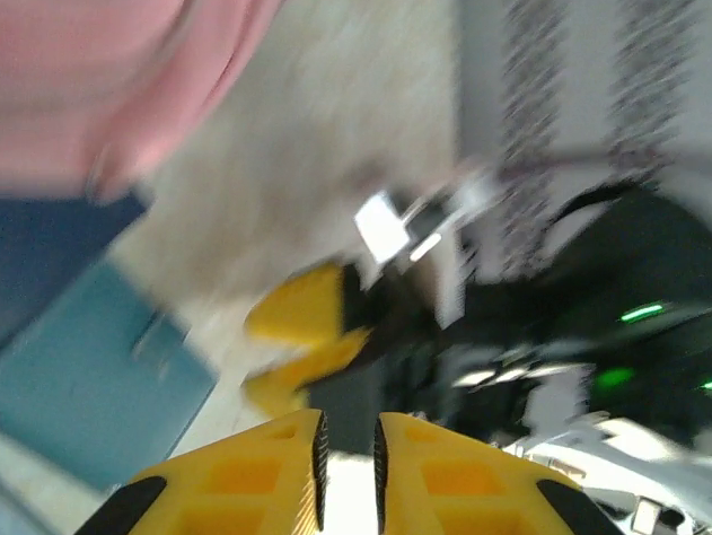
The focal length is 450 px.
- 100 cm — is the spot at pixel (x=554, y=189) closer than that to the camera?
= Yes
- What is the distance between the camera and the spot at pixel (x=419, y=448)? (in cm) Roughly is fine. Digits only.
= 7
- How far does the camera sit from the spot at pixel (x=511, y=81)? (in cm) Roughly is fine. Digits only.
= 61
- Estimate the camera's range to the spot at pixel (x=309, y=181). (in cm) Roughly is fine. Digits only.
= 34
- Of the two, the spot at pixel (x=428, y=107) and the spot at pixel (x=137, y=260), which is closest to the camera?
= spot at pixel (x=137, y=260)
- So how far is the spot at pixel (x=328, y=332) from the spot at pixel (x=419, y=448)? (in cm) Roughly is fine. Digits only.
= 20
